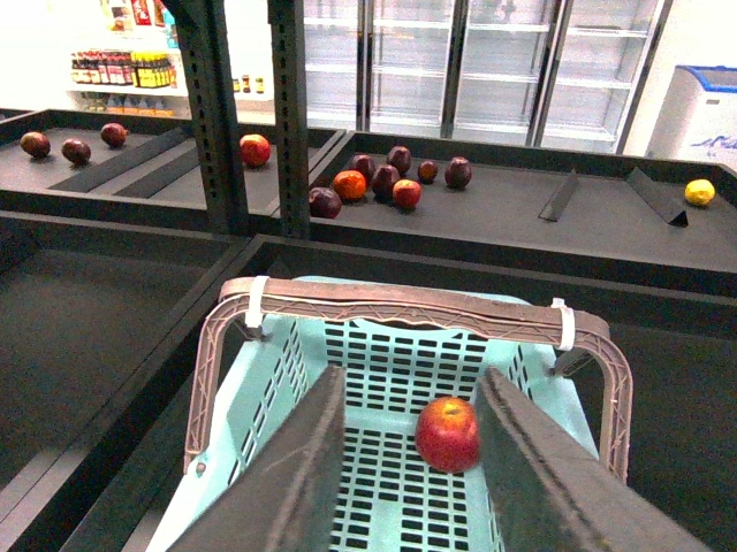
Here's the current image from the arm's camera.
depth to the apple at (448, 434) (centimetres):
51.2
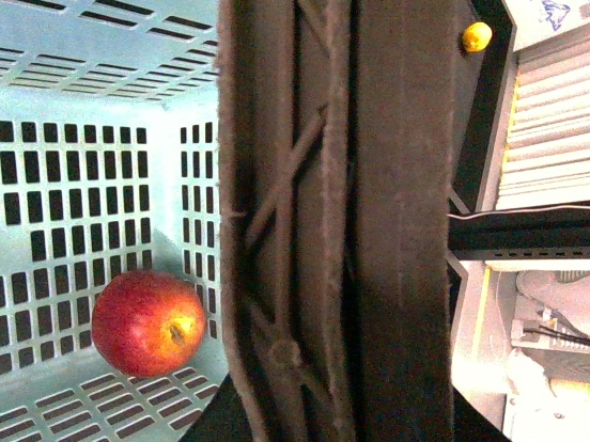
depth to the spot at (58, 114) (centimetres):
27.4
